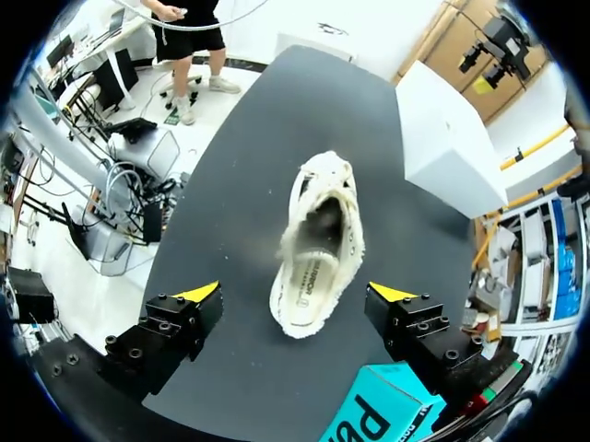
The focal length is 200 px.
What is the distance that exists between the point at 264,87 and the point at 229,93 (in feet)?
3.731

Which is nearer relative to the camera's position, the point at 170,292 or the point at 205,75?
the point at 170,292

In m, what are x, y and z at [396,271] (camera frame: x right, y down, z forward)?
(0.180, 0.094, 0.309)

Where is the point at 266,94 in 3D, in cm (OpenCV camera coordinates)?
(-6.3, -26.6, 35.2)

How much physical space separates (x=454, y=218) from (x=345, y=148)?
343mm

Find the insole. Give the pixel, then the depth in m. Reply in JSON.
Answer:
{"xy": [312, 280], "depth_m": 0.255}

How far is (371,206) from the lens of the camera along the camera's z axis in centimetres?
32.9

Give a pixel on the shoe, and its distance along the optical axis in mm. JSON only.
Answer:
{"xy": [318, 245], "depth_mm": 218}

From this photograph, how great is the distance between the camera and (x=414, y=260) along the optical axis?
0.322m

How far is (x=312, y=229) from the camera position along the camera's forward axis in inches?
8.77

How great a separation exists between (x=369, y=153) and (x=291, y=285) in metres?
0.292

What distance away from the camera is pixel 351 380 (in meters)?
0.239

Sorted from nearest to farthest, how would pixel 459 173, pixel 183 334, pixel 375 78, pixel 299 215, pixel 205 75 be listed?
pixel 183 334
pixel 299 215
pixel 459 173
pixel 375 78
pixel 205 75

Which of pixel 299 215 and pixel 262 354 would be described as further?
pixel 262 354

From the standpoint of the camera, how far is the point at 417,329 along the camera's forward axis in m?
0.058

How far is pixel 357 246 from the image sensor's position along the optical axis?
0.660 ft

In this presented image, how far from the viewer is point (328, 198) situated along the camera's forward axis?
23.0cm

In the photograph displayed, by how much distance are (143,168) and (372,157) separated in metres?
0.979

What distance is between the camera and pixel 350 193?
229 millimetres
